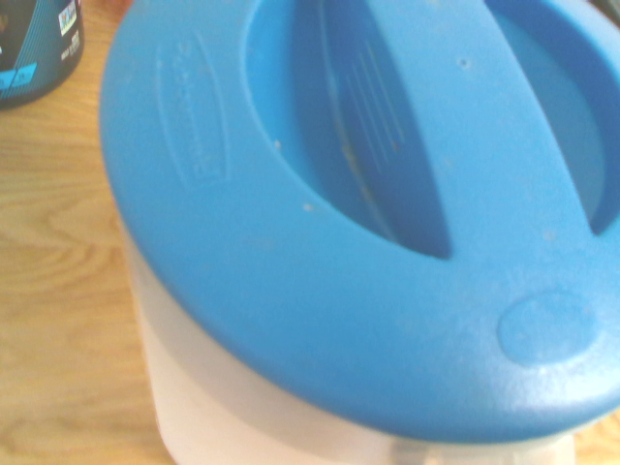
Q: Now find how far the point at (595, 431) is from the dark protein-powder tub at (39, 49). Give it in inches. Return JSON.
A: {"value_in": 16.1}
Q: Distance between the point at (92, 300) and the point at (12, 412) please
Give it in inches. Return JSON.
A: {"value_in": 2.7}
Q: Roughly how far is the point at (65, 133) from the point at (15, 304) in the actual scene (inches)? Return JSON.
A: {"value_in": 4.7}
Q: Depth-wise, the dark protein-powder tub at (39, 49) or the point at (12, 412): which comes first? Return JSON.
A: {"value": "point at (12, 412)"}
